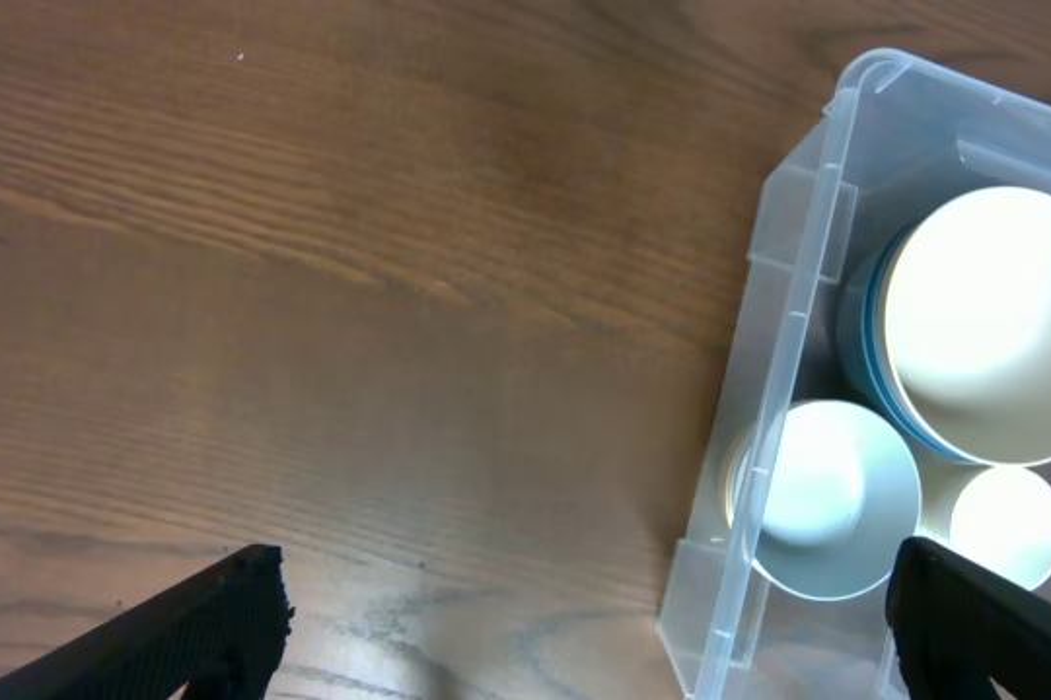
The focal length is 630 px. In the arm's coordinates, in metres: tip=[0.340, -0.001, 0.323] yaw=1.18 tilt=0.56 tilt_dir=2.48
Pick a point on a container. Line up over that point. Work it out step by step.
Container: pixel (927, 135)
Where the gripper would land: (488, 440)
Offset right in the picture ≈ 0.261 m
Offset up in the picture ≈ 0.193 m
Picture right, in the arm's axes = (cos(yaw), sin(yaw)) = (cos(1.18), sin(1.18)) = (0.381, 0.925)
Picture up, in the arm's axes = (-sin(yaw), cos(yaw)) = (-0.925, 0.381)
Move = offset right · picture right + offset up · picture up = 0.261 · (0.381, 0.925) + 0.193 · (-0.925, 0.381) = (-0.079, 0.315) m
Target = tip + move = (0.340, -0.001) + (-0.079, 0.315) = (0.261, 0.314) m
Distance to move = √((-0.079)² + 0.315²) = 0.325 m
Lined up before the move (within 0.02 m)? 0.325 ≥ 0.02, so no
